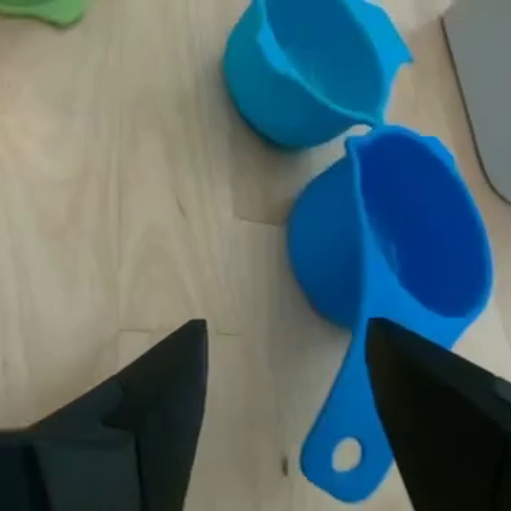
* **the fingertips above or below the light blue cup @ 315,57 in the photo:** Below
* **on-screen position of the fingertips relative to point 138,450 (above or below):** Above
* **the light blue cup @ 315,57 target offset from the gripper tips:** Right by 2.4 centimeters; up by 6.9 centimeters; forward by 13.8 centimeters
